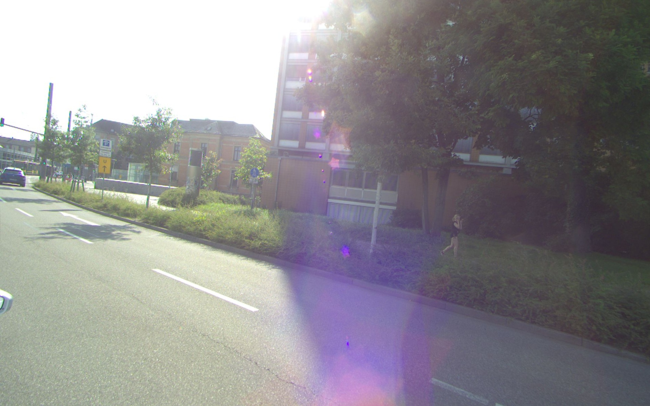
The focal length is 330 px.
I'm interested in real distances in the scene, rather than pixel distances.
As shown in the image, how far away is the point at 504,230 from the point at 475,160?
57.8ft

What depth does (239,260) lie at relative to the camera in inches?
339

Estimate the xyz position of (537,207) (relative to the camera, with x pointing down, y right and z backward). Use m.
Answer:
(-0.29, 14.52, -22.96)

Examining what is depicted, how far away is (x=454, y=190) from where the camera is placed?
2539 centimetres

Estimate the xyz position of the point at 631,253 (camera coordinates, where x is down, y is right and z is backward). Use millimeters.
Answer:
(2135, 16481, -18062)

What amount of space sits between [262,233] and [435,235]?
32.8 ft

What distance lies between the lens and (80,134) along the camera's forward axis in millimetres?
22242

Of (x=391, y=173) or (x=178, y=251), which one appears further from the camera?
(x=178, y=251)

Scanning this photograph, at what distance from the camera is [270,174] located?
25673mm

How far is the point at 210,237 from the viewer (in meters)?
10.5

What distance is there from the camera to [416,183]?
86.1ft

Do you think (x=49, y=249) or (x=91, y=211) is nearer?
(x=49, y=249)

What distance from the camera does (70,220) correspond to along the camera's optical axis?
1211cm

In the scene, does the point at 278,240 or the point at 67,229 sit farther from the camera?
the point at 67,229

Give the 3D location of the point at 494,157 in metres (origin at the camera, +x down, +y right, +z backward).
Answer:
(-5.76, 18.39, -36.68)

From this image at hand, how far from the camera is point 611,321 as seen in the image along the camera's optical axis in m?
5.00

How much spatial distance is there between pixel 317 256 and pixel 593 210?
1841 cm

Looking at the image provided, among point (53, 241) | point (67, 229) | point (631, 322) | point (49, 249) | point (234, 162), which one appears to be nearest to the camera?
point (631, 322)

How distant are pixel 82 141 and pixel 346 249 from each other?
22850 mm

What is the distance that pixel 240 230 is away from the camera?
10144 mm

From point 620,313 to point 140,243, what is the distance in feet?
34.5

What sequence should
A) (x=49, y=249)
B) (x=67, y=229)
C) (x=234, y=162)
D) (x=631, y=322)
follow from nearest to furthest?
(x=631, y=322) < (x=49, y=249) < (x=67, y=229) < (x=234, y=162)

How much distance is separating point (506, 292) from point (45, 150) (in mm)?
37859
